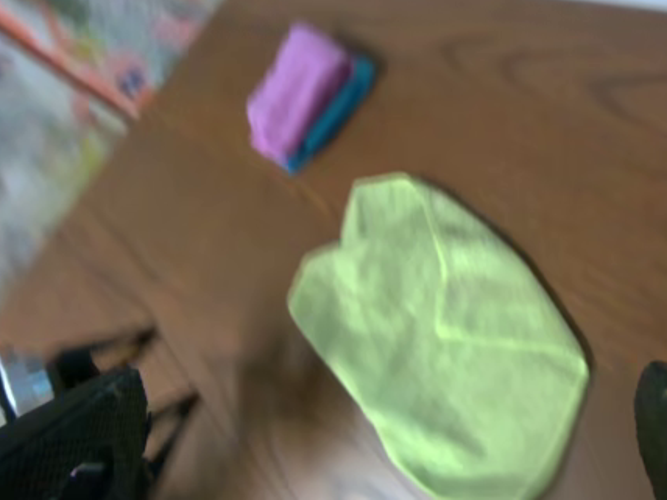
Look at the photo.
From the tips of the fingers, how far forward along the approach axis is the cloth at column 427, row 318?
33.4 centimeters
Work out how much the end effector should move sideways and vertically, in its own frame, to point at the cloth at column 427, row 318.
right: 4.1 centimeters, then down: 22.1 centimeters
